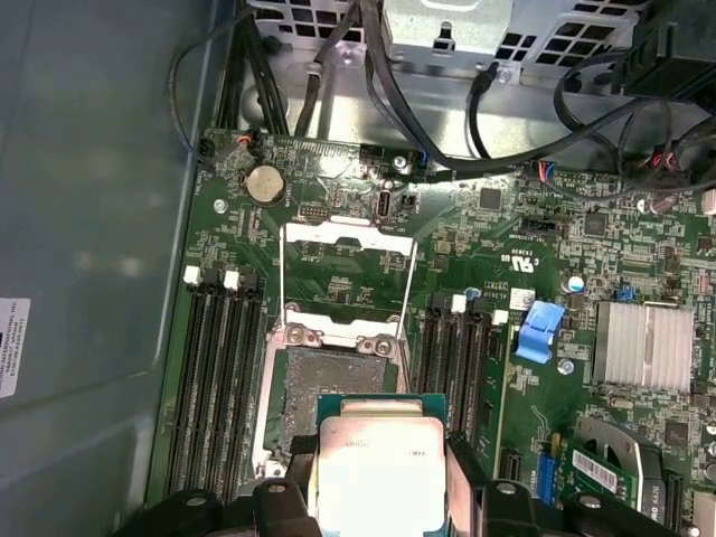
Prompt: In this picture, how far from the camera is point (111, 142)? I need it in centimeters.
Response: 16 centimeters

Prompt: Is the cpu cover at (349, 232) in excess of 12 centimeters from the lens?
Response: yes

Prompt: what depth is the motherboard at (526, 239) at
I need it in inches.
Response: 9 inches

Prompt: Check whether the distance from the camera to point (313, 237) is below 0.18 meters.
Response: no

